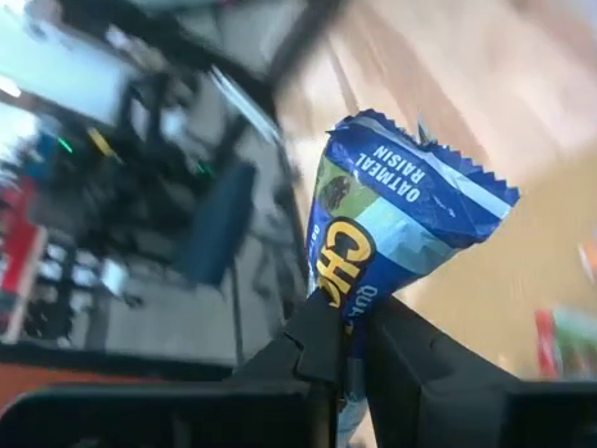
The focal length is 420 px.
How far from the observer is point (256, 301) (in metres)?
2.205

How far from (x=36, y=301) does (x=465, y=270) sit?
349.6 cm

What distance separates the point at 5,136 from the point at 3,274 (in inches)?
52.02

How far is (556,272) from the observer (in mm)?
263

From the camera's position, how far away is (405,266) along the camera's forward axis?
83mm

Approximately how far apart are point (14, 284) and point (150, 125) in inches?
111.59

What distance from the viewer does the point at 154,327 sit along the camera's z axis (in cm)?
331.9

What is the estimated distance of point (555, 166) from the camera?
28.8 cm

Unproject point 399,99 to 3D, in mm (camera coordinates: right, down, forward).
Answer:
(111, -136, 451)

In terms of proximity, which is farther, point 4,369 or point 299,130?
point 4,369

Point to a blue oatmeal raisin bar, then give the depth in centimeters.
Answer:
(388, 222), 8.1 centimeters

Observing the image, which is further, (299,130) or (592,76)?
(299,130)

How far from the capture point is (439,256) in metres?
0.081

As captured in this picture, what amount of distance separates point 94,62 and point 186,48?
371.1 centimetres

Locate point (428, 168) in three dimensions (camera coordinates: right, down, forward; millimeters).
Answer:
(25, -11, 80)

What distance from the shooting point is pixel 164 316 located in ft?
10.577

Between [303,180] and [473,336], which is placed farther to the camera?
[303,180]

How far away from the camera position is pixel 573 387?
1.39 inches
